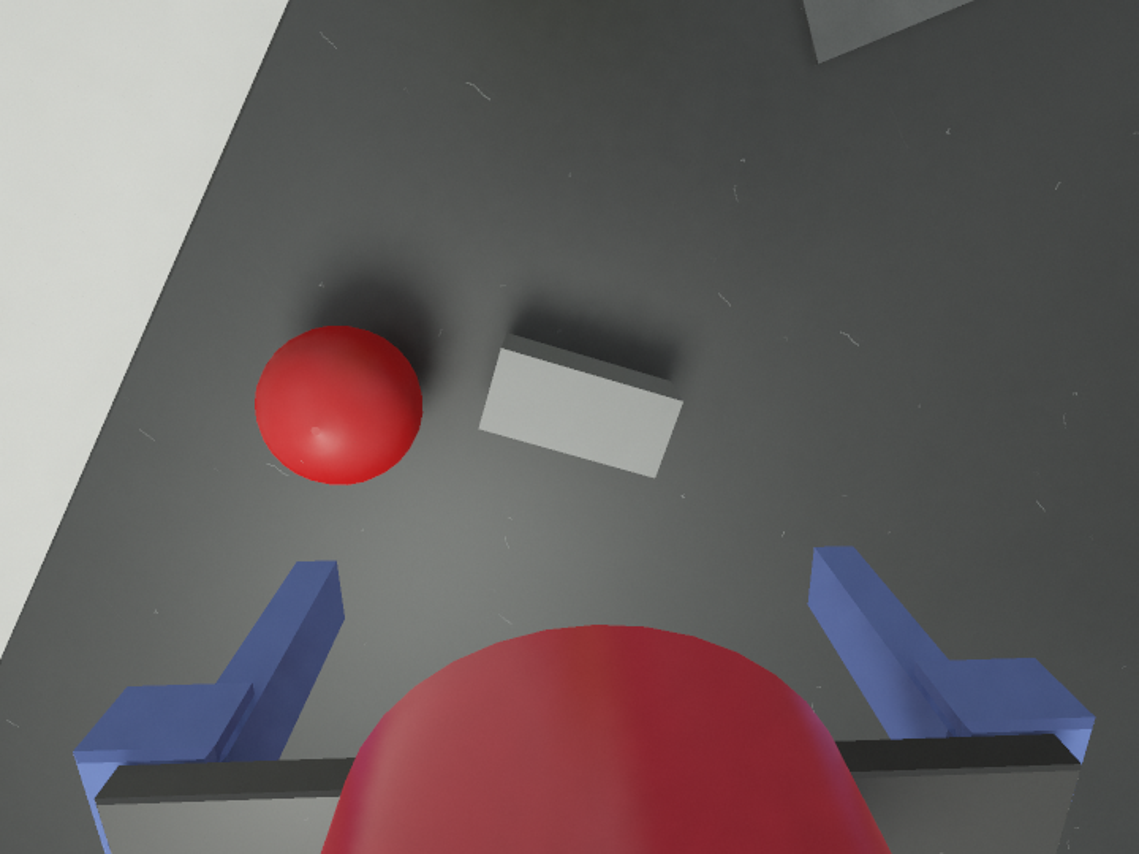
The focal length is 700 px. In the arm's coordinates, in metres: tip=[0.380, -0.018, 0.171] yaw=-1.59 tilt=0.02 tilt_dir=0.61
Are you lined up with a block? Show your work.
Block: at (581, 405)
Going straight down, the gripper lands at: (568, 413)
Gap right in the image ≈ 0.005 m
Gap up in the image ≈ 0.003 m
Image right, in the arm's axes = (cos(yaw), sin(yaw)) = (cos(-1.59), sin(-1.59)) = (-0.019, -1.000)
Image up, in the arm's axes = (-sin(yaw), cos(yaw)) = (1.000, -0.019)
Move = gap right × image right + gap up × image up = 0.005 × (-0.019, -1.000) + 0.003 × (1.000, -0.019) = (0.003, -0.005) m
Goal = tip + move = (0.380, -0.018) + (0.003, -0.005) = (0.383, -0.023) m
Distance to move = √(0.003² + (-0.005)²) = 0.006 m
Lined up (within 0.02 m)? 0.006 < 0.02, so yes
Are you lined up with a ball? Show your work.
Ball: at (339, 405)
Going straight down, the gripper lands at: (568, 413)
Gap right in the image ≈ -0.073 m
Gap up in the image ≈ 0.013 m
Image right, in the arm's axes = (cos(yaw), sin(yaw)) = (cos(-1.59), sin(-1.59)) = (-0.019, -1.000)
Image up, in the arm's axes = (-sin(yaw), cos(yaw)) = (1.000, -0.019)
Move = gap right × image right + gap up × image up = -0.073 × (-0.019, -1.000) + 0.013 × (1.000, -0.019) = (0.014, 0.073) m
Goal = tip + move = (0.380, -0.018) + (0.014, 0.073) = (0.394, 0.055) m
Distance to move = √(0.014² + 0.073²) = 0.074 m
Lined up (within 0.02 m)? 0.074 ≥ 0.02, so no
